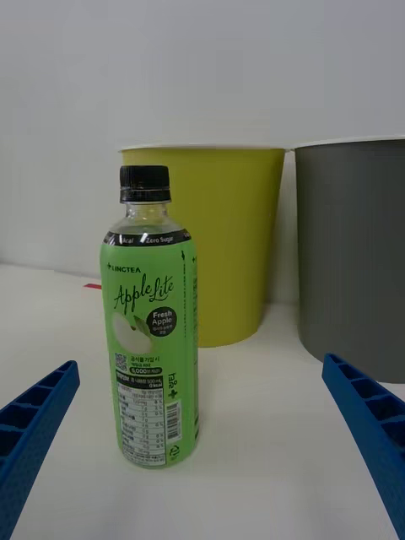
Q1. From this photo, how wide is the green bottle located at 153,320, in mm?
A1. Close to 58 millimeters.

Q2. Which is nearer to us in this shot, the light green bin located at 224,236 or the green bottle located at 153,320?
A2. That's the green bottle.

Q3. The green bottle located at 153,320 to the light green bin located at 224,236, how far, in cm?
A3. ~17.3 centimeters

